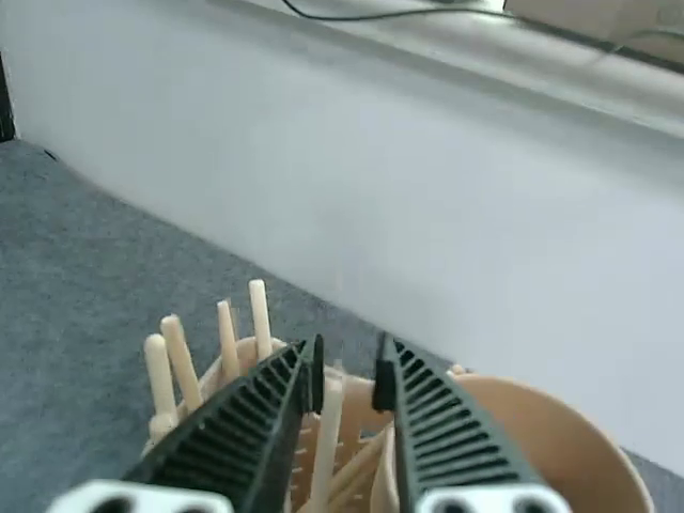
Of point (275, 324) and the whitish ledge @ (556, 64), the one with the larger depth is point (275, 324).
A straight line from the whitish ledge @ (556, 64) to point (117, 207) would be 454 mm long.
As the crow flies, point (243, 275) to point (437, 409) is 398 mm.
